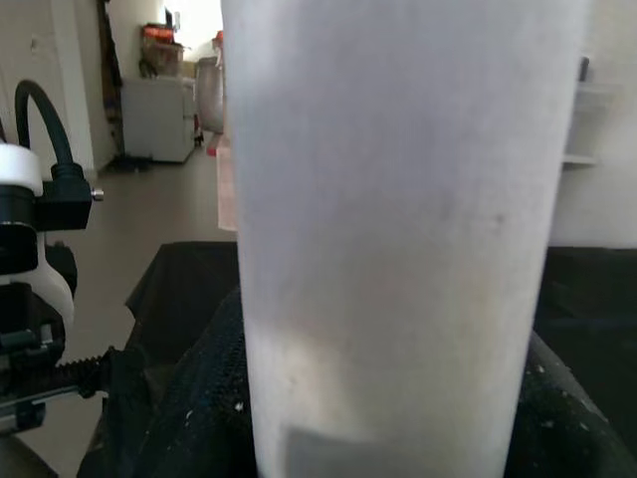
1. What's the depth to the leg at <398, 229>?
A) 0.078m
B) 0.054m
B
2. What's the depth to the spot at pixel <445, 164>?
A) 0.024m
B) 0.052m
B
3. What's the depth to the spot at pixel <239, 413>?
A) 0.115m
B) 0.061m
B
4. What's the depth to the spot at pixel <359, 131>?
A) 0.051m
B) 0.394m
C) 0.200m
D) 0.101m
A
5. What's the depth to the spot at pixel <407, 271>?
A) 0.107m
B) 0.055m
B
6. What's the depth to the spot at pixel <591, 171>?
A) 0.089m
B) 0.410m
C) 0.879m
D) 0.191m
C
